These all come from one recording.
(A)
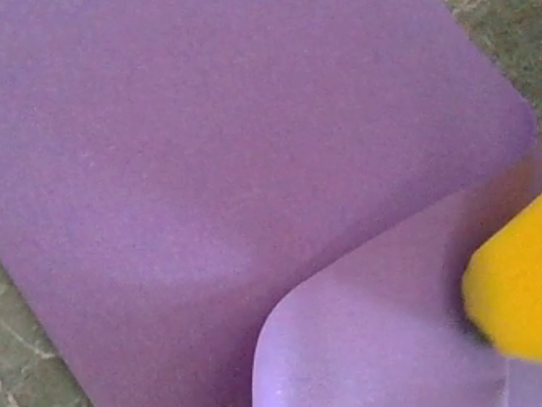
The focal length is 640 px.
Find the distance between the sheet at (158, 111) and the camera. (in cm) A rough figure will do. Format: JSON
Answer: {"result_cm": 11}
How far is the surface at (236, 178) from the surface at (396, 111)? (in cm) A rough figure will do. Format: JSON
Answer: {"result_cm": 3}
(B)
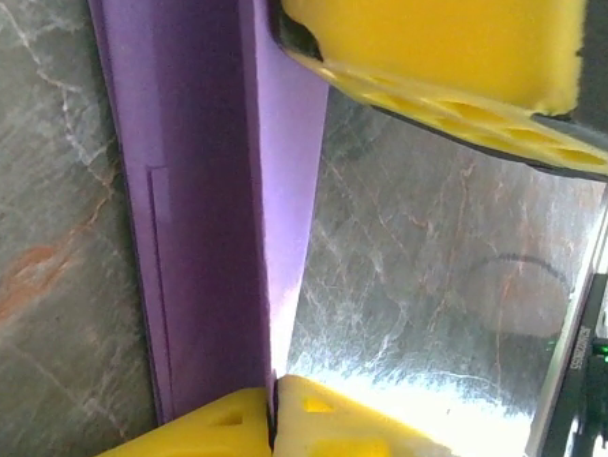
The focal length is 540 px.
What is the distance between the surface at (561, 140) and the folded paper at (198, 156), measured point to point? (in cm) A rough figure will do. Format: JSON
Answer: {"result_cm": 6}
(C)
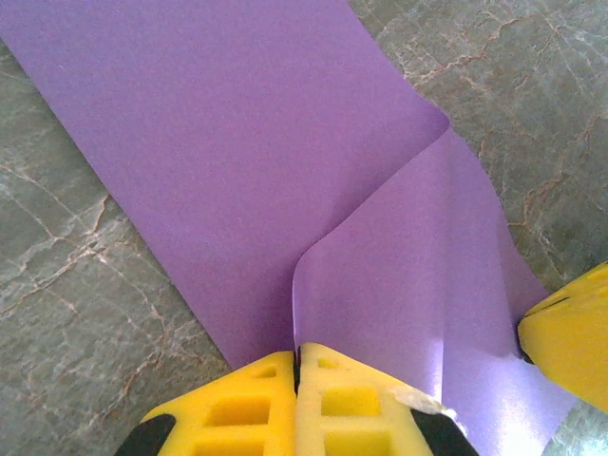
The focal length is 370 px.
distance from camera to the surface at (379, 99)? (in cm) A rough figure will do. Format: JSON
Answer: {"result_cm": 12}
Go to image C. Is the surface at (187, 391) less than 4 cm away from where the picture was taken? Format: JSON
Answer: {"result": false}
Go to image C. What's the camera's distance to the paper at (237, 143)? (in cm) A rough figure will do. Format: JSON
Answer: {"result_cm": 10}
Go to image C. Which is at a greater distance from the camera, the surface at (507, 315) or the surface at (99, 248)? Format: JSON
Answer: {"result": "surface at (507, 315)"}
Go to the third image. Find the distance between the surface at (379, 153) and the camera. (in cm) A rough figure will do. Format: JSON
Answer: {"result_cm": 11}
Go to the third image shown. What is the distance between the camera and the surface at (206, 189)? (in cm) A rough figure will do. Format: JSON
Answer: {"result_cm": 10}
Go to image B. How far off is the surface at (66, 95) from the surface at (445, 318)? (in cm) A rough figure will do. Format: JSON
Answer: {"result_cm": 14}
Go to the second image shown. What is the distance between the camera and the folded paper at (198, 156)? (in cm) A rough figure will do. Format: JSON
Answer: {"result_cm": 9}
